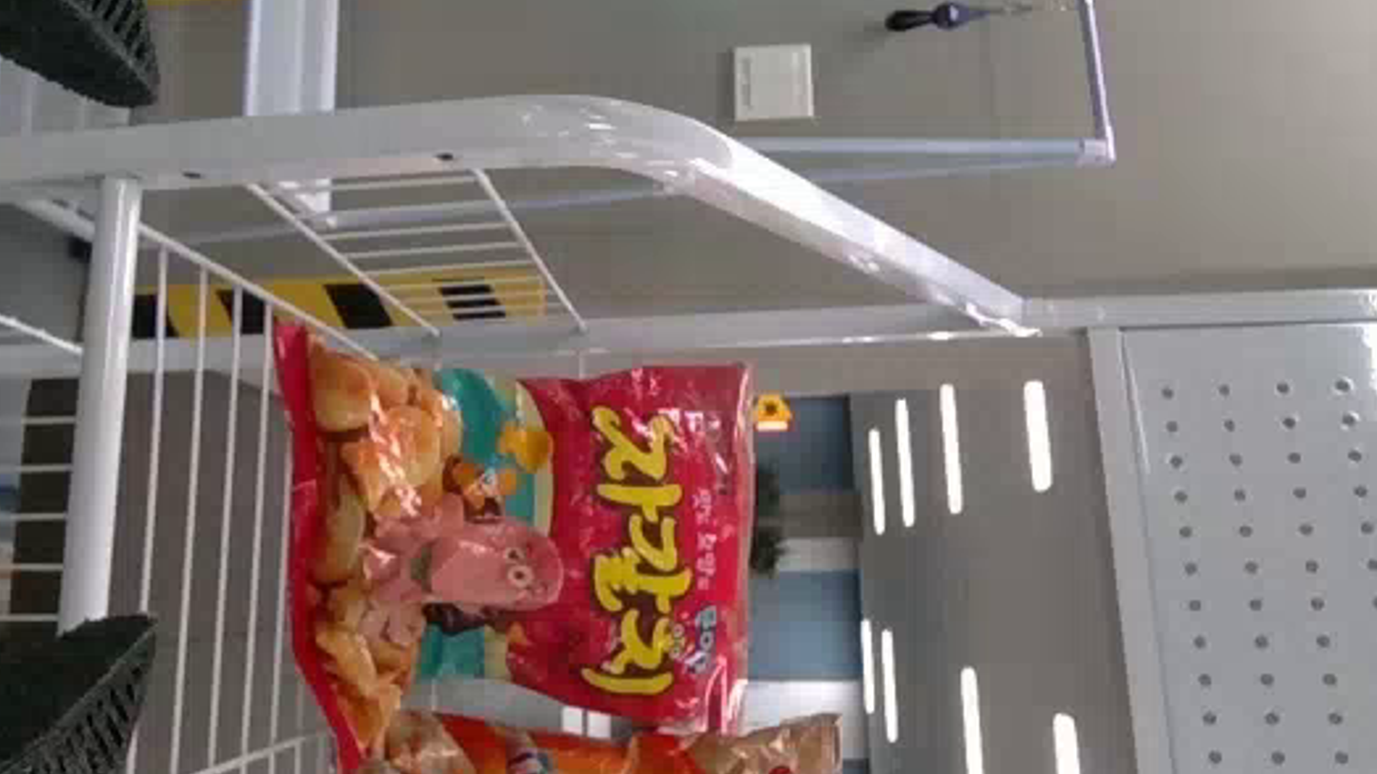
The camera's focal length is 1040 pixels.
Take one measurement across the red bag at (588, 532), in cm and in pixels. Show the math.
True span ≈ 20.1 cm
Edge pixels: (293, 545), (748, 526)
Span in pixels = √((748 − 293)² + (545 − 526)²) = 455 px
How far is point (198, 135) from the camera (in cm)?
28.6
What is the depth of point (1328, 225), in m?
1.397
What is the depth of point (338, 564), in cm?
39.6
